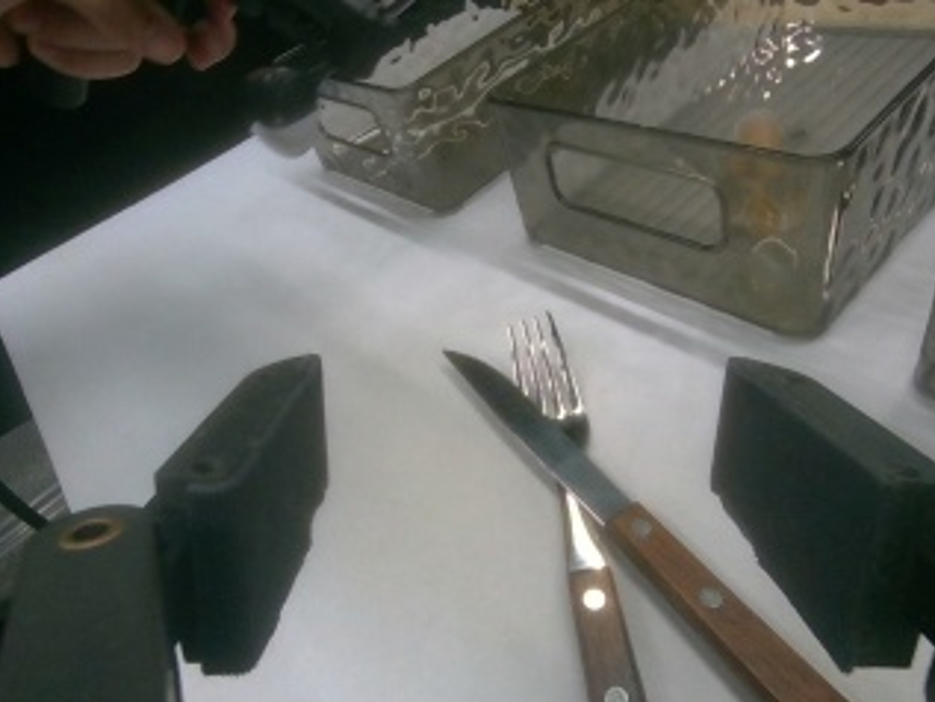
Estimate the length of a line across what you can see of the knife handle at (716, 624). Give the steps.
Actual size ≈ 1.3 cm
Edge pixels: (705, 636), (738, 603)
Apparent size = √((738 − 705)² + (636 − 603)²) = 47 px
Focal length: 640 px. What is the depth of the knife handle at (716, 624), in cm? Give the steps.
Distance = focal length × actual size / apparent size = 640 × 1.3 / 47 = 17.7 cm
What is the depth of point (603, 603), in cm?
18.0
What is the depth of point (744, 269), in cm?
23.1
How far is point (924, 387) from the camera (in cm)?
20.5
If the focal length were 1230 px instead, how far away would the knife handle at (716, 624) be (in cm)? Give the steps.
Distance = focal length × actual size / apparent size = 1230 × 1.3 / 47 = 34.0 cm
